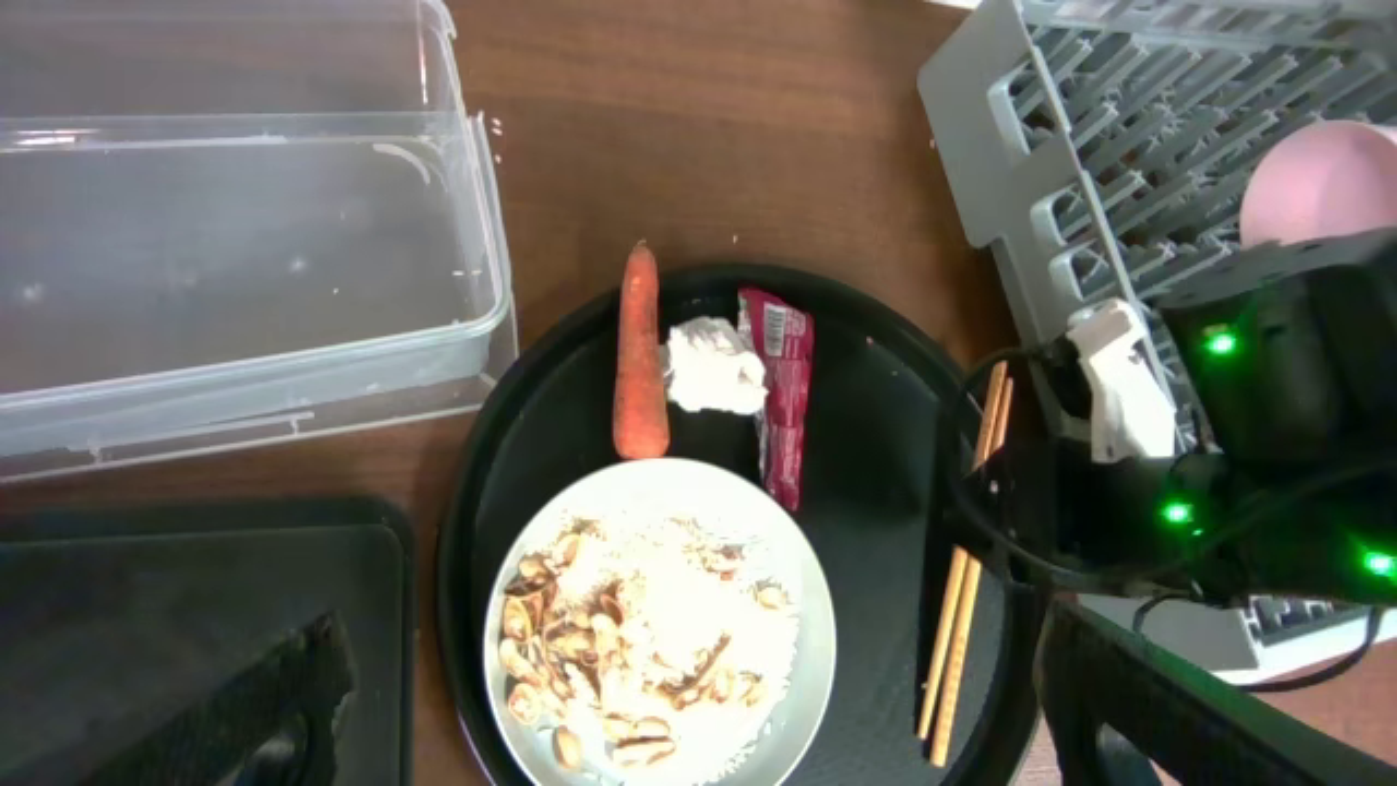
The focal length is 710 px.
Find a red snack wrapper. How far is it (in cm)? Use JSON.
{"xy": [778, 326], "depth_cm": 44.7}
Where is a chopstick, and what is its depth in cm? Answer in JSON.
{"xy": [963, 581], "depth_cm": 39.7}
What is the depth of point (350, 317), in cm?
39.1
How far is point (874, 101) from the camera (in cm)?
55.2
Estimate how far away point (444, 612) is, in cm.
34.8
